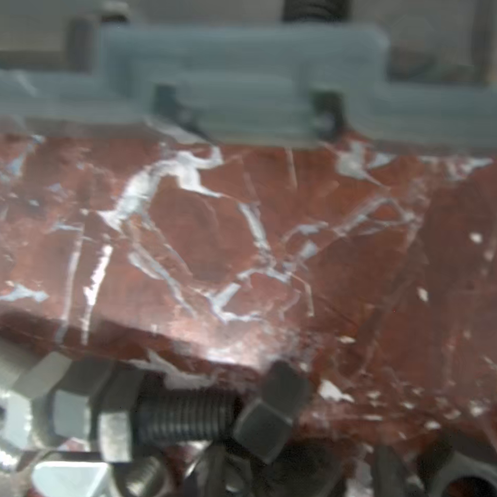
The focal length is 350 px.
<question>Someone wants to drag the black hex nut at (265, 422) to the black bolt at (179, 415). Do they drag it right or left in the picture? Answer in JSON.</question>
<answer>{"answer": "left"}</answer>
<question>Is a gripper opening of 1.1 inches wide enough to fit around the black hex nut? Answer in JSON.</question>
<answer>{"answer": true}</answer>
